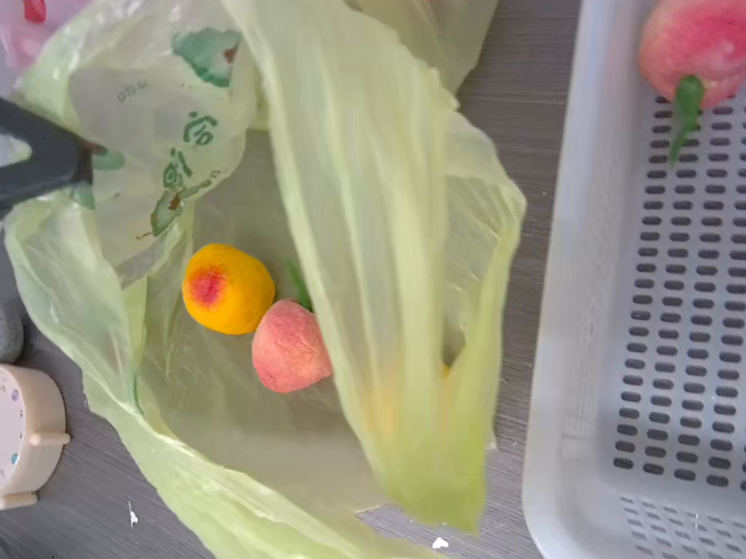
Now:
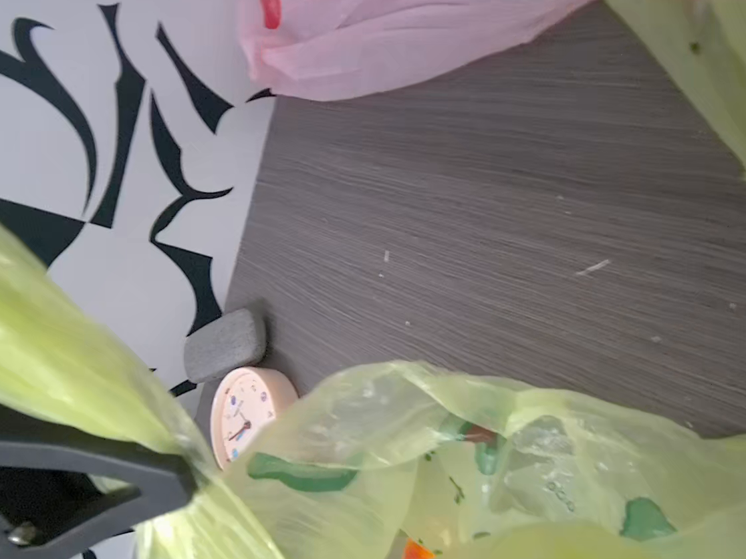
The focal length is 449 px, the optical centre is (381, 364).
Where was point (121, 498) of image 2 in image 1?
moved
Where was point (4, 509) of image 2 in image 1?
moved
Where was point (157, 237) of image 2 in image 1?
out of view
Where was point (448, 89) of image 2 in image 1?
hidden
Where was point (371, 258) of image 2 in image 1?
hidden
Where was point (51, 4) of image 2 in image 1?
out of view
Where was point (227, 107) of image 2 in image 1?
out of view
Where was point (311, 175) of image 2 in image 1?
hidden
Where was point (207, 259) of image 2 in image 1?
out of view
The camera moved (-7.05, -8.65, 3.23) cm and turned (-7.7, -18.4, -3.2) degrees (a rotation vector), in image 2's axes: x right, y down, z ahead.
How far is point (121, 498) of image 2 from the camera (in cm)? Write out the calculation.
In image 1: it moved, so can't triangulate
Estimated depth: about 13.8 cm
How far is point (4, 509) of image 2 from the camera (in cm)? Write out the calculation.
In image 1: it moved, so can't triangulate
Estimated depth: about 13.7 cm
